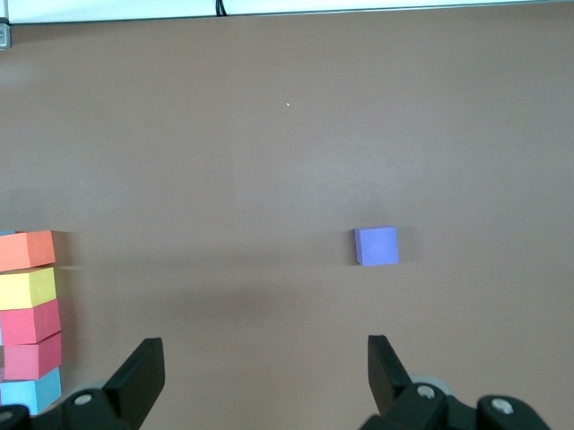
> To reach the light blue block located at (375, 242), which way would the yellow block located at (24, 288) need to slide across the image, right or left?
right
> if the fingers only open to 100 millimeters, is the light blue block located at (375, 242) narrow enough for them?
Yep
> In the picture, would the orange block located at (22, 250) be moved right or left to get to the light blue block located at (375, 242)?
right
